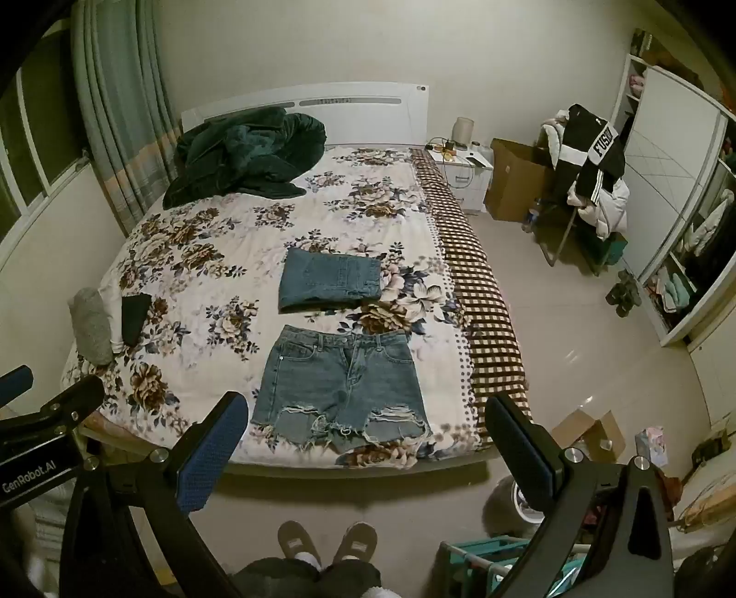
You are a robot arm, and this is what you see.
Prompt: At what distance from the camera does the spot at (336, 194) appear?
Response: 1.36 metres.

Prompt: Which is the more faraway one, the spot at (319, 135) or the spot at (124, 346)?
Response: I think the spot at (319, 135).

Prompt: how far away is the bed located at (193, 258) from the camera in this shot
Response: Approximately 1.06 metres.

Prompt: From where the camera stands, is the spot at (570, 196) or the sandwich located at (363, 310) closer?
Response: I can't see the sandwich here.

